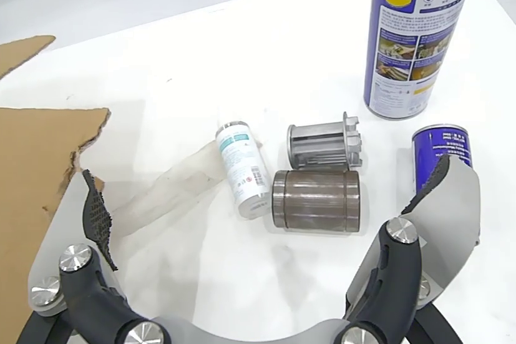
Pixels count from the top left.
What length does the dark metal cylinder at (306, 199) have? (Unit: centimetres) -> Looks like 7.1 cm.
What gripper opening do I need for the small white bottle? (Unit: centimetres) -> That'd be about 3.7 cm.
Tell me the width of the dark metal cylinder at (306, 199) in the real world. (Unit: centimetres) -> About 4.9 cm, judging by the image.
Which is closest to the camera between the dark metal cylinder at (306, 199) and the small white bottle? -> Pretty sure it's the dark metal cylinder.
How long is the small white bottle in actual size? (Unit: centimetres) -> around 10.1 cm
